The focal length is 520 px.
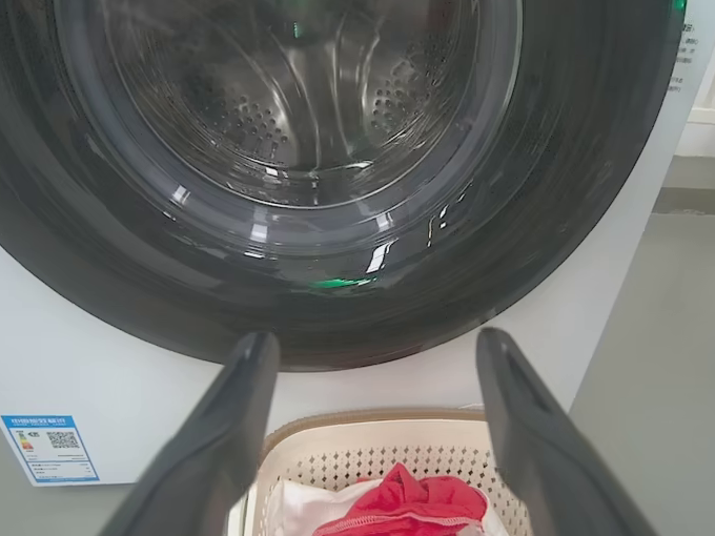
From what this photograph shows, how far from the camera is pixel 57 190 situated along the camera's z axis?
34.3 cm

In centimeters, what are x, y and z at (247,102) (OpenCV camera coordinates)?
(-8.2, -12.4, 38.7)

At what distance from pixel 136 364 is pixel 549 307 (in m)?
0.375

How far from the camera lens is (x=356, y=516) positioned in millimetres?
396

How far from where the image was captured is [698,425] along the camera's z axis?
68.6 cm

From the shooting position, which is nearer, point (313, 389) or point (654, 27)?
point (654, 27)

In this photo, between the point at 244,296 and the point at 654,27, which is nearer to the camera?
the point at 654,27

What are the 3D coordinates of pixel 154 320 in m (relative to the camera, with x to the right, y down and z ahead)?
(-0.154, 0.040, 0.395)

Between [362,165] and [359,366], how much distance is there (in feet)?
0.550

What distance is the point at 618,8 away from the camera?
0.292 meters

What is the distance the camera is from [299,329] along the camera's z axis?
41.4cm

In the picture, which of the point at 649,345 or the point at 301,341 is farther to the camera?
the point at 649,345

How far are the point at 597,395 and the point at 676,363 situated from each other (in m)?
0.179

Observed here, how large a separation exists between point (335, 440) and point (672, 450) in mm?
457

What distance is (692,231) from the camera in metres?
1.176

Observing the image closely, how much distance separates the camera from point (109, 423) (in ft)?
1.649

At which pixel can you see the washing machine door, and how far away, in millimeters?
[269,53], 365 millimeters

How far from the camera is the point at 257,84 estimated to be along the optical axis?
0.380 meters
